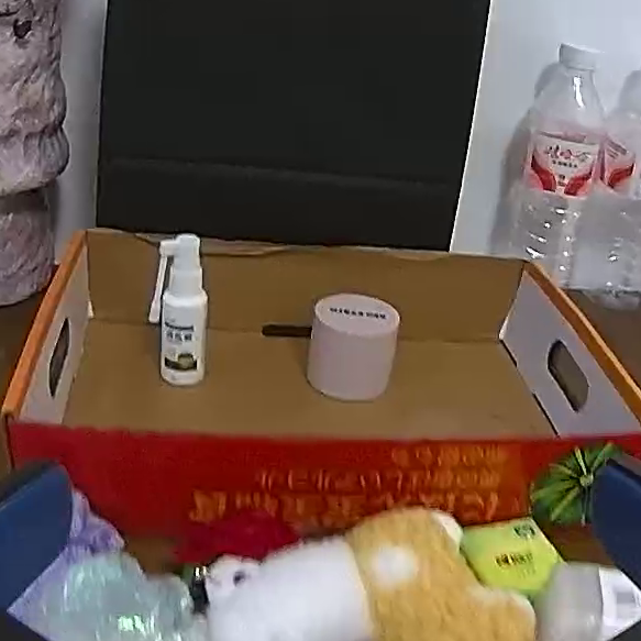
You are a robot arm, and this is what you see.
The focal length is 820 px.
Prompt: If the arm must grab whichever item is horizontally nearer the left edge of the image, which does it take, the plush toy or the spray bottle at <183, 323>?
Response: the spray bottle

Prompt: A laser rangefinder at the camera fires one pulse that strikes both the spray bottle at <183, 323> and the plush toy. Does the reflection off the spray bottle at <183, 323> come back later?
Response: yes

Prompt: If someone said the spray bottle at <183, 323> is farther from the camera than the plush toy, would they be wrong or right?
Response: right

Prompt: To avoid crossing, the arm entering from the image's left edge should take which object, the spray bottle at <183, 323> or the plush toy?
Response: the spray bottle

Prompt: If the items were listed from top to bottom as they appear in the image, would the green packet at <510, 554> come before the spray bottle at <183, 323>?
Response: no

